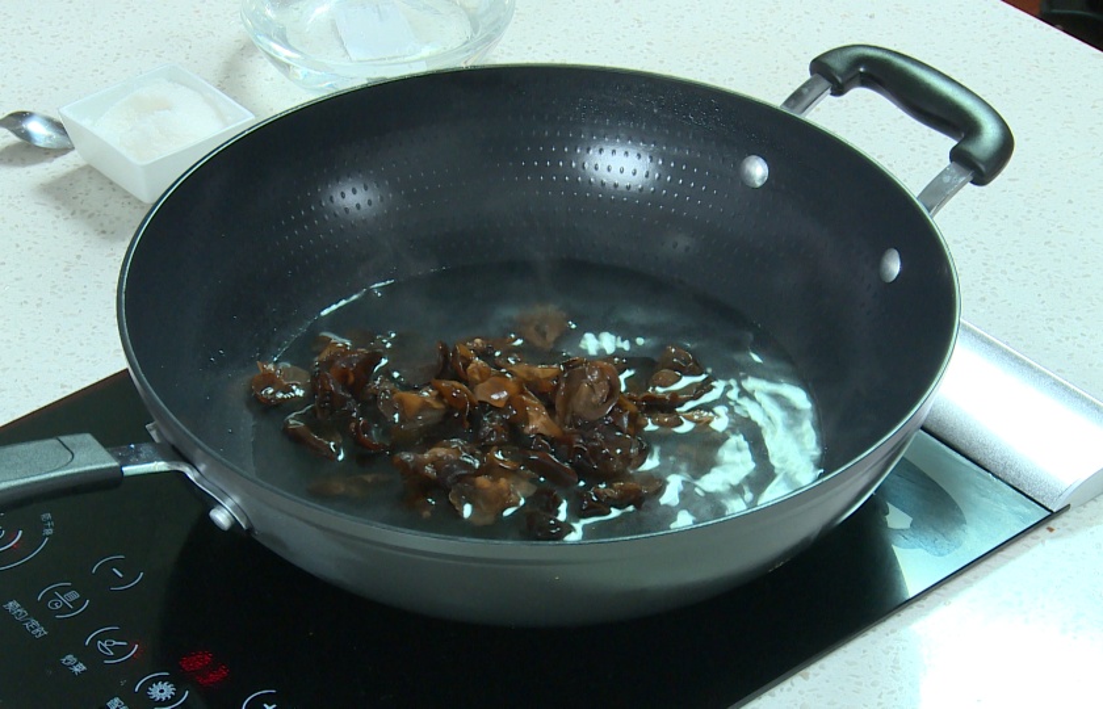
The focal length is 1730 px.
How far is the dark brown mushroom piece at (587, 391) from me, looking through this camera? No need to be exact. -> 64 cm
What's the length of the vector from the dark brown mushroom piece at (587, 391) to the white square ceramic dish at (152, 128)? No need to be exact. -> 25 cm
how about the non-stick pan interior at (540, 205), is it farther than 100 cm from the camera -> No
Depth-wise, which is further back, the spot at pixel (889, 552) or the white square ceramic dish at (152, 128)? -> The white square ceramic dish at (152, 128)
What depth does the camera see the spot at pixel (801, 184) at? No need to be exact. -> 73 cm
